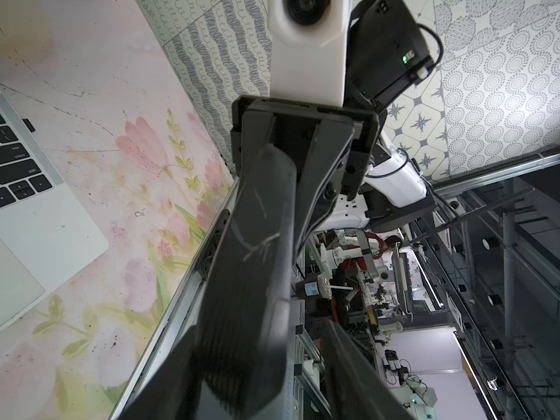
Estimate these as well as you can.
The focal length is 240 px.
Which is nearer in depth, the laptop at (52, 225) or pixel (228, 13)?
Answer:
The laptop at (52, 225)
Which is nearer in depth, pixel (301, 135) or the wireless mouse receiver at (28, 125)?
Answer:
Pixel (301, 135)
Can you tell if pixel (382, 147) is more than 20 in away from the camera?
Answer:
No
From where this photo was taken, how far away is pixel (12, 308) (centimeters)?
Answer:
Approximately 20.8 cm
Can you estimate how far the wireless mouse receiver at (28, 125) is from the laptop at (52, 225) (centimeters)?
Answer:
Approximately 11.6 cm
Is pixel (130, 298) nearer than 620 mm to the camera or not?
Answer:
Yes
